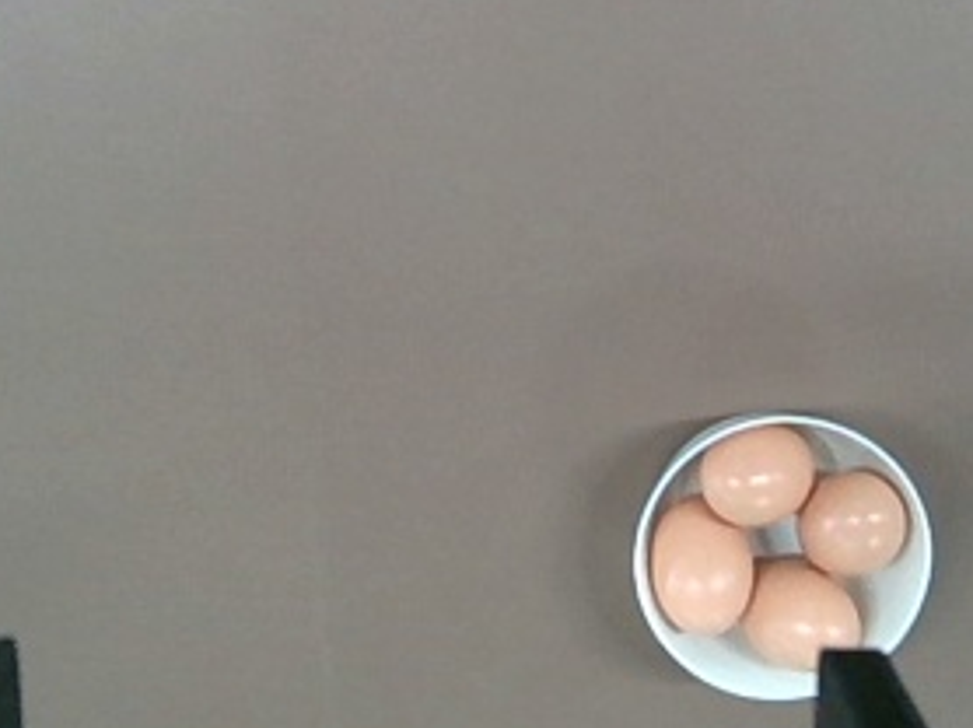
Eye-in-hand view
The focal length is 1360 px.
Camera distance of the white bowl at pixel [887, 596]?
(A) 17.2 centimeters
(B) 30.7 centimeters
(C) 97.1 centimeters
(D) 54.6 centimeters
D
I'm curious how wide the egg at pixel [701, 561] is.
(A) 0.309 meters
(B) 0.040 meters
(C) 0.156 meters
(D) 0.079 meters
B
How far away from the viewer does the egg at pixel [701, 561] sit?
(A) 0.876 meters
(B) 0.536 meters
B
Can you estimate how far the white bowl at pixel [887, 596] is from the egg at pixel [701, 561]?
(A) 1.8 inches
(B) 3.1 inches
B
